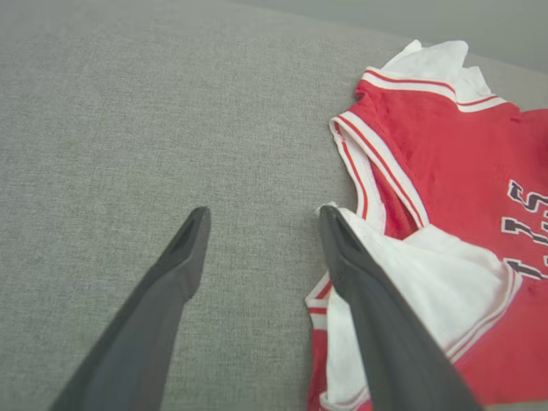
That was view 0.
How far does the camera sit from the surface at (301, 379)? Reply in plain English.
15.8 cm, roughly.
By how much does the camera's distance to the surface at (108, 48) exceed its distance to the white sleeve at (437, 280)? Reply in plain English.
The surface at (108, 48) is 5.8 cm farther back.
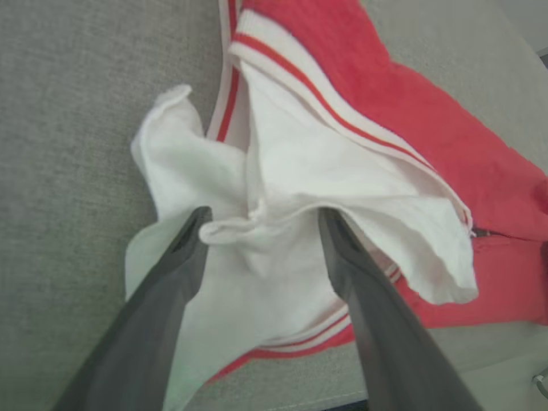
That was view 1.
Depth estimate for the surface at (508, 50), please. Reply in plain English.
Looks like 33.2 cm.
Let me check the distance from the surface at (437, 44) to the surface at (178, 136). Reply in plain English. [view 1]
Roughly 23.8 cm in a straight line.
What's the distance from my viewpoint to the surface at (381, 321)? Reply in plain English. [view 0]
About 6.6 cm.
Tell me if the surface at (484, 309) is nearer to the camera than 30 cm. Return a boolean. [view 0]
true
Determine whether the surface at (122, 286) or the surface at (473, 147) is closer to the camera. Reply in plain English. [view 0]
The surface at (122, 286), it seems.
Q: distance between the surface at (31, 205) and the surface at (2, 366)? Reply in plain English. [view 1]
That's roughly 5.5 cm.
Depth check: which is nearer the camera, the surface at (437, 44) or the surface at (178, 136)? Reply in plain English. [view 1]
The surface at (178, 136) sits closer.
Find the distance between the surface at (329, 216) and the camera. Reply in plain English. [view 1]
9.9 cm from the camera.
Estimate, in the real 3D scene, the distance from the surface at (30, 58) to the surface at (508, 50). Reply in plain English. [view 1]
Around 46.0 cm.
